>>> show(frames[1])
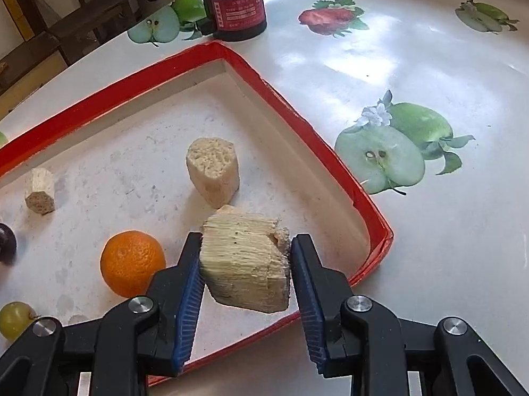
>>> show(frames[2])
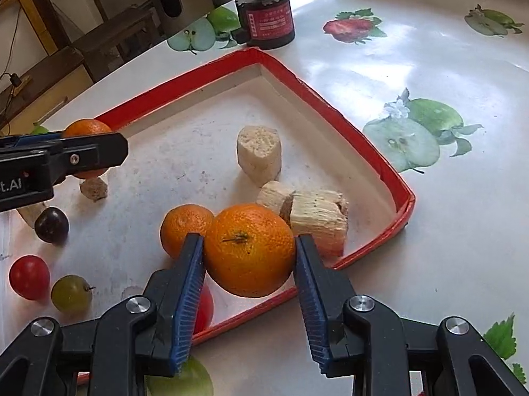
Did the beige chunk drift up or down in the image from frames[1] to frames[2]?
Up
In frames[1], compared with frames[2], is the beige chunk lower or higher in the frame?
Lower
